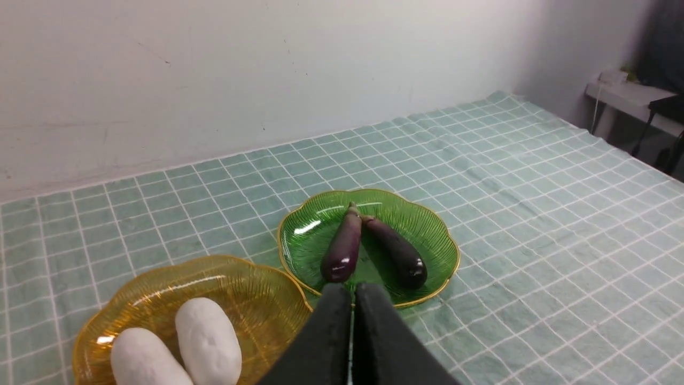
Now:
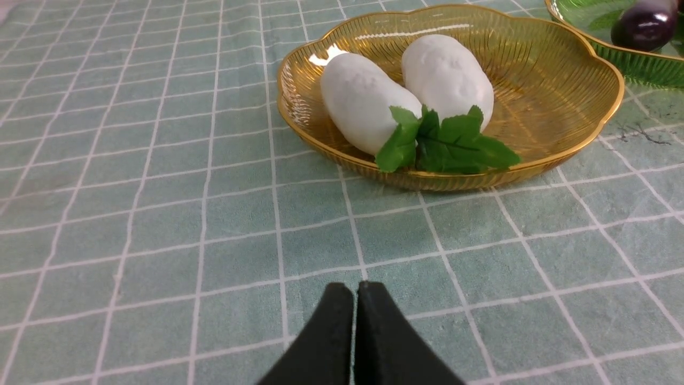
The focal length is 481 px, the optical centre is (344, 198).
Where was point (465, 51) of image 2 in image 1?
[220, 320]
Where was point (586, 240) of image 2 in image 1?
out of view
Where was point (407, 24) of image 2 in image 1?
[180, 278]
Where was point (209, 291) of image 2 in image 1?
out of view
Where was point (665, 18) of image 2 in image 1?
[348, 259]
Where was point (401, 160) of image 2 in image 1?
out of view
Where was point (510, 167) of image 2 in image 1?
out of view
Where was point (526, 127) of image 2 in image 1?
[269, 361]
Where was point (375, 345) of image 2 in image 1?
on the gripper
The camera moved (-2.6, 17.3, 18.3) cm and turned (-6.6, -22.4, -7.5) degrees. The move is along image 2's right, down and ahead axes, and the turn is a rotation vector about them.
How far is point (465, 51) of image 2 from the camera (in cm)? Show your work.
Same point in image 1: (220, 320)
Lens distortion: small
Without the rotation = (220, 320) rotated by (6.6, 22.4, 7.5) degrees = (401, 255)
Disparity in y = 255 - 51 = 204 px
Pixels from centre = 255 - 198 = 57 px
Depth = (focal length * move down - pixels from centre * move ahead) / disparity = (481 * 17.3 - 57 * 18.3) / 204 = (8321.3 - 1043.1) / 204 = 7278.2 / 204 = 35.7 cm
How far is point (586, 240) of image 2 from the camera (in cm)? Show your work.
Same point in image 1: out of view, so can't triangulate
Depth: about 28.1 cm
